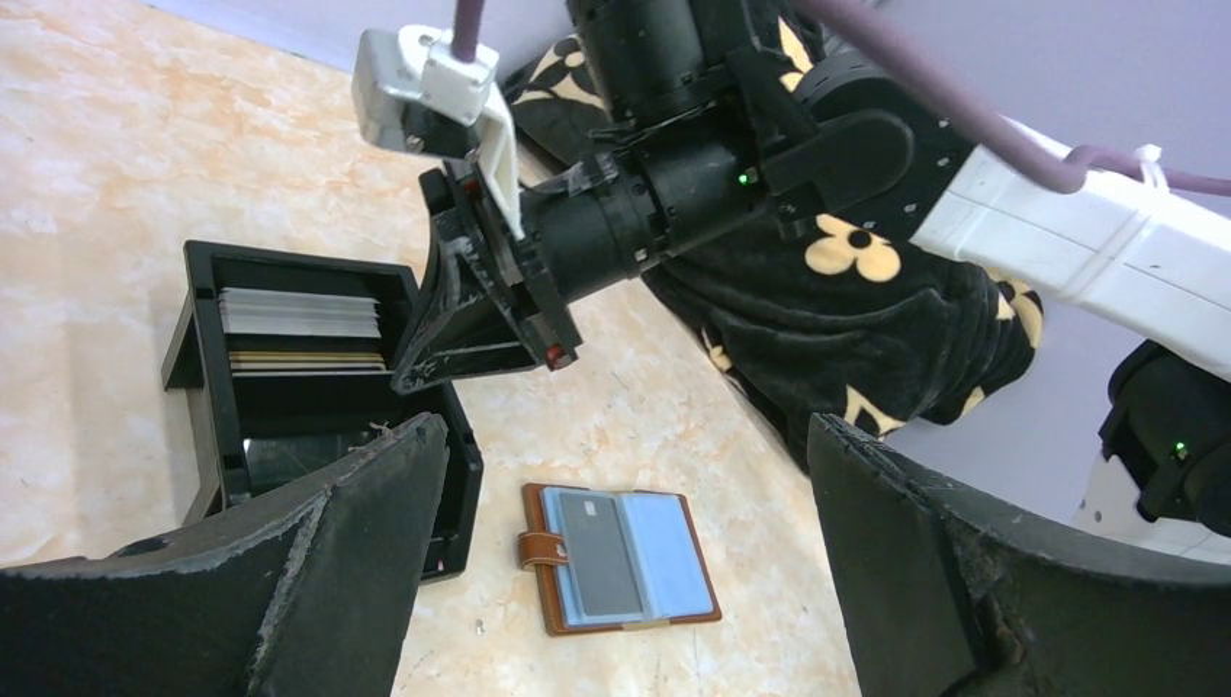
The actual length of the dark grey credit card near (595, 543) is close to 8 centimeters.
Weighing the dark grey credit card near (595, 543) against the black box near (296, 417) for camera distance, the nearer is the black box.
